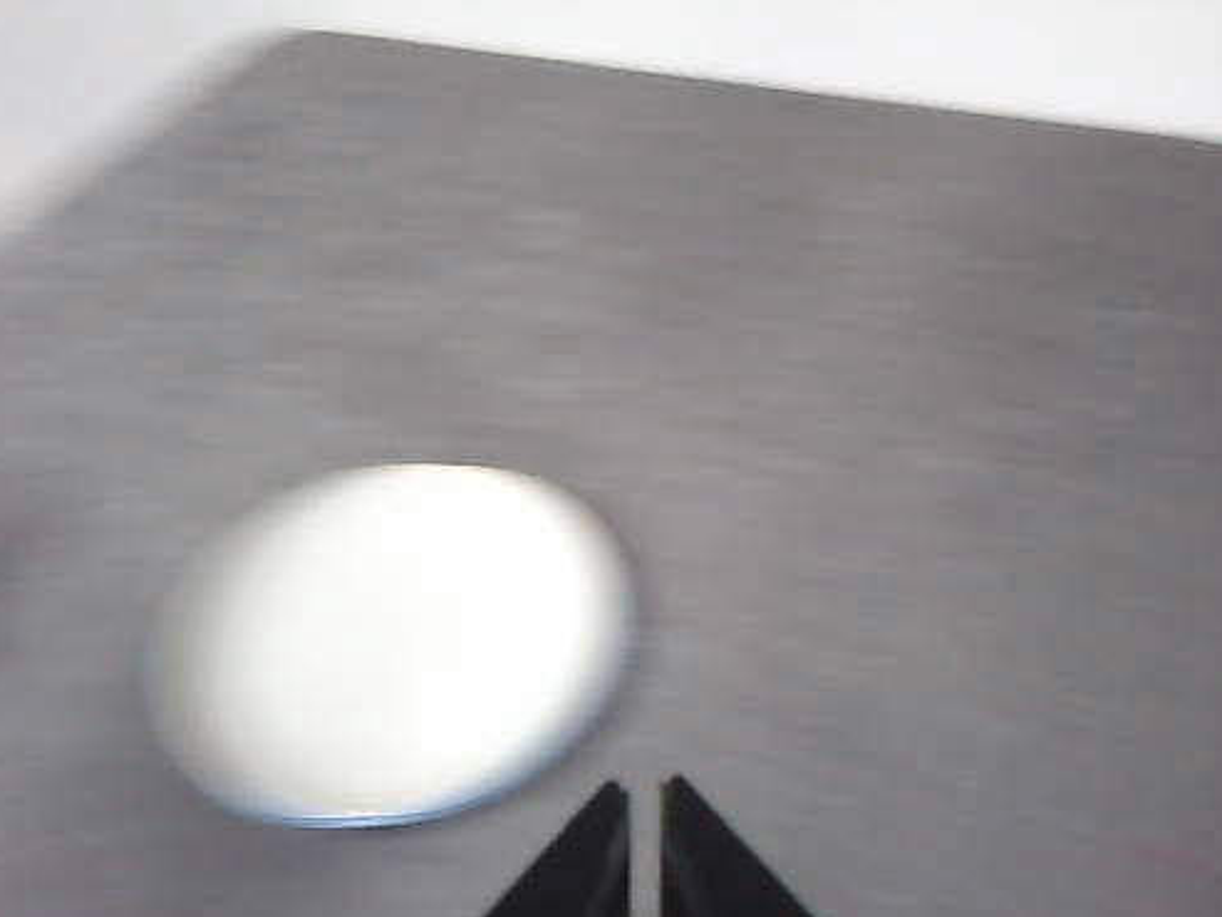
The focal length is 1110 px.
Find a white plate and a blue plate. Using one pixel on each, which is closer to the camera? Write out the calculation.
White plate: at (392, 640), depth ≈ 56.4 cm
Blue plate: at (360, 816), depth ≈ 50.4 cm
Depths: 50.4 < 56.4
Closer: blue plate
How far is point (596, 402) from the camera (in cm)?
67.3
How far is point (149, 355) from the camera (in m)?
0.74
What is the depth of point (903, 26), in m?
0.79
